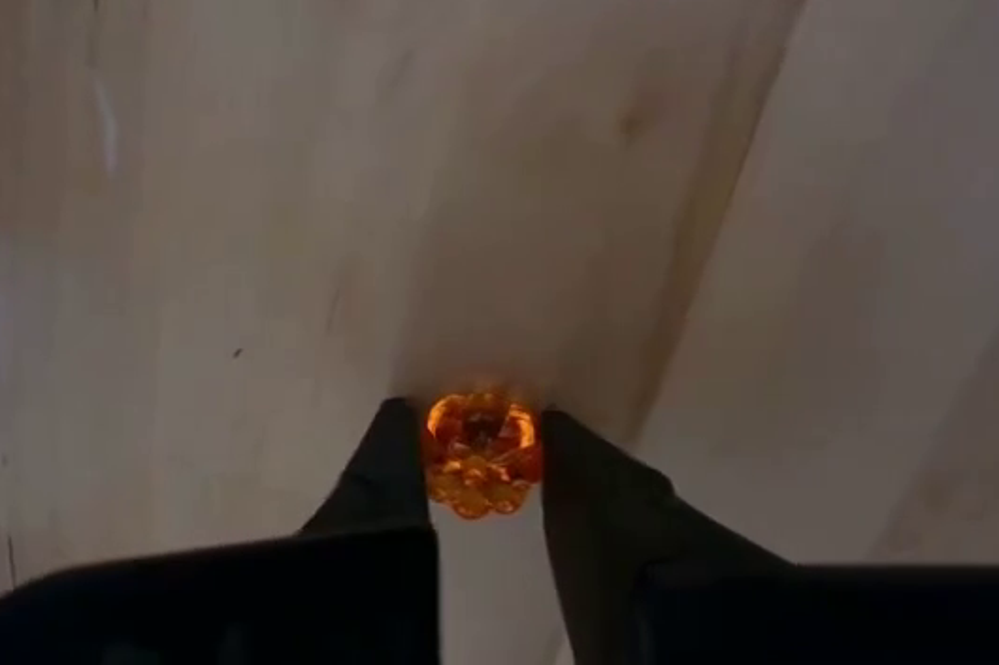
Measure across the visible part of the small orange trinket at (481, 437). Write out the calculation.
Physical size: about 2.2 cm
Edge pixels: (477, 390), (489, 515)
Size in pixels = sqrt((489 - 477)^2 + (515 - 390)^2) = 126 px
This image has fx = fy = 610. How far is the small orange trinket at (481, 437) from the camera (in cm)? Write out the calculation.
Depth = focal length * physical size / size in pixels = 610 * 2.2 / 126 = 10.7 cm
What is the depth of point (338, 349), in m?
0.114
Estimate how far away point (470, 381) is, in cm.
11.3
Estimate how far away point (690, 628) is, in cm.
4.3
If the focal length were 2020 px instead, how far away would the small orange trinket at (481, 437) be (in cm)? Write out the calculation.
Depth = focal length * physical size / size in pixels = 2020 * 2.2 / 126 = 35.3 cm
